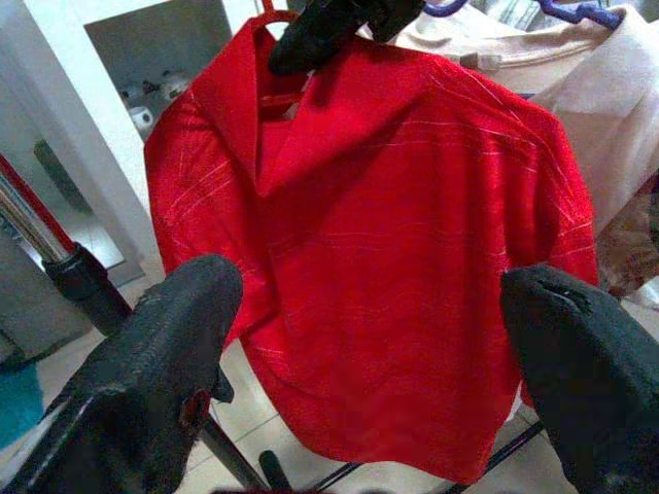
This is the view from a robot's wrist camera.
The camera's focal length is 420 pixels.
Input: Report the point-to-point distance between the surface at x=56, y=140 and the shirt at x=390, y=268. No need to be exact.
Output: 109 cm
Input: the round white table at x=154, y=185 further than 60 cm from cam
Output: I can't find the round white table in this picture.
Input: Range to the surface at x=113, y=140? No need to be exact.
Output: 79 cm
